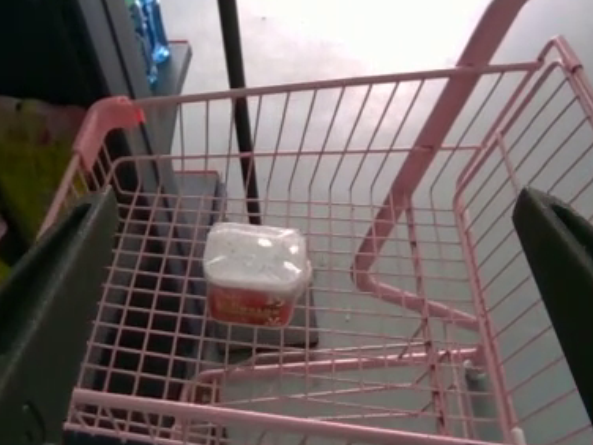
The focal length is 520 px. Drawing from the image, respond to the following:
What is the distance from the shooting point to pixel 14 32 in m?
0.493

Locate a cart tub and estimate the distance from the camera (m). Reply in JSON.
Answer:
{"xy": [256, 273], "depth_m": 0.427}

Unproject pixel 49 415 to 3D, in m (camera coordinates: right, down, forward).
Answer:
(-0.042, 0.033, 0.085)

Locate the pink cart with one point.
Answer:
[464,112]

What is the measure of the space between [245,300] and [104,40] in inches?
12.94

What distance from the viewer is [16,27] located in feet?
1.606

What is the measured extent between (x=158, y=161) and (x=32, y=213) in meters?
0.175

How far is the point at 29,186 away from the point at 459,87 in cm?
50.4

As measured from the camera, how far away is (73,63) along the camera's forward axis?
0.520 meters

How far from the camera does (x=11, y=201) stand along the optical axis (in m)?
0.615

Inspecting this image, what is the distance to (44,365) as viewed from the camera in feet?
0.276

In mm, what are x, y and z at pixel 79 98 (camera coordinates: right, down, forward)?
(-238, -135, 549)

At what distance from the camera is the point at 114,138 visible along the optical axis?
0.553m

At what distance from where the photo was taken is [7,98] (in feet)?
1.783

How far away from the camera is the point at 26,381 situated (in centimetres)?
7.8
